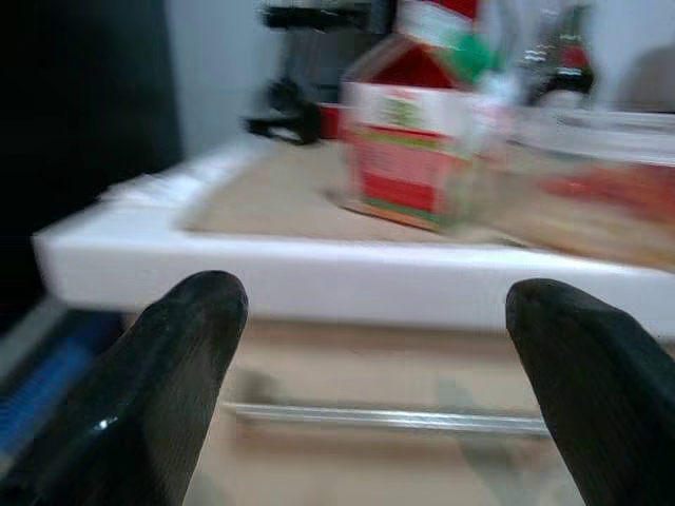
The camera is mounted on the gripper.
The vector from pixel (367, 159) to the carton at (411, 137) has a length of 3.3 cm.
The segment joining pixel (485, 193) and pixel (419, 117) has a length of 5.2 cm.
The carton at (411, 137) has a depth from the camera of 22.1 cm.
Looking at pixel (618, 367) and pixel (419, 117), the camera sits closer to pixel (618, 367).
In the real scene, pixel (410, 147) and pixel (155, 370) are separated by 18.8 cm, point to point.
